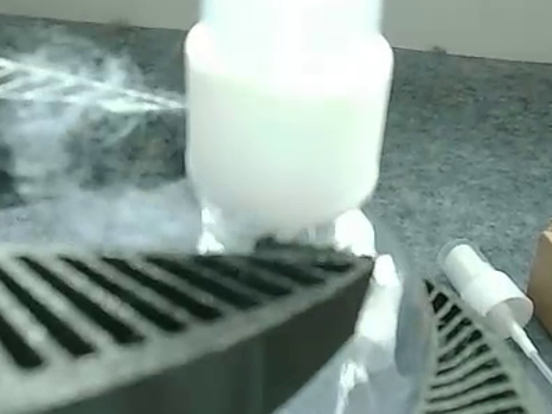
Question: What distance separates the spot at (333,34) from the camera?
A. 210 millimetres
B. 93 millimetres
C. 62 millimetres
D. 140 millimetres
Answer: C

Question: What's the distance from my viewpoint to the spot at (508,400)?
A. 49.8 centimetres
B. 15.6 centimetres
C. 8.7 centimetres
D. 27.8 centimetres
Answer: C

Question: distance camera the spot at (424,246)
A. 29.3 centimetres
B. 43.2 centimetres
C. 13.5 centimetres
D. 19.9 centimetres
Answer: A

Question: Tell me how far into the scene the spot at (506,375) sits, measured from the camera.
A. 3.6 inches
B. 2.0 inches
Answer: A

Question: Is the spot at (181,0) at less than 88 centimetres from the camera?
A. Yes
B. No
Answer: A

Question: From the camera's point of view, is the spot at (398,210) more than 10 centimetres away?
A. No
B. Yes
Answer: B

